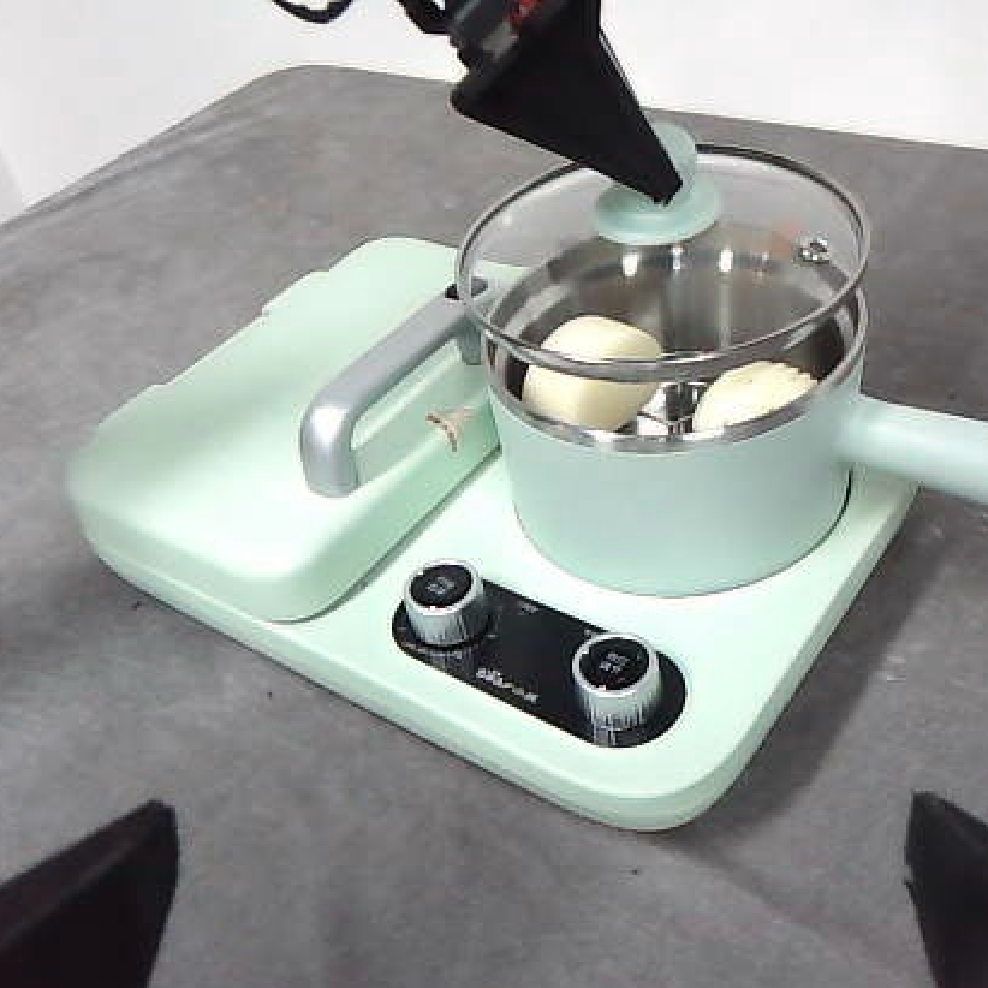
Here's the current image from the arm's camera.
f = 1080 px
Query: distance camera the smooth bun at (582, 405)
Give it in inches.
Result: roughly 17.1in
Query: From the jaws, how far left or right is the smooth bun at (582, 405)? Give it in inches.
Result: 0.7in right
